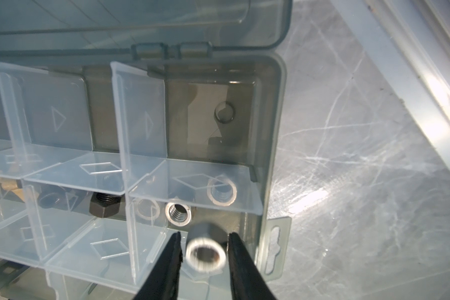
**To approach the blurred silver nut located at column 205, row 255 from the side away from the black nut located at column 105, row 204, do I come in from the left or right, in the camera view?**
right

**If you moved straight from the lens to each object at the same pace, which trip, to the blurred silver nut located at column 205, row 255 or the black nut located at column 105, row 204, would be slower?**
the black nut

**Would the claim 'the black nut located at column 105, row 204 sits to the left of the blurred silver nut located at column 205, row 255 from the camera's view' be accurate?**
yes

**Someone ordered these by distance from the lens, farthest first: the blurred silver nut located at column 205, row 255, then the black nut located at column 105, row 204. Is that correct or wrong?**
wrong

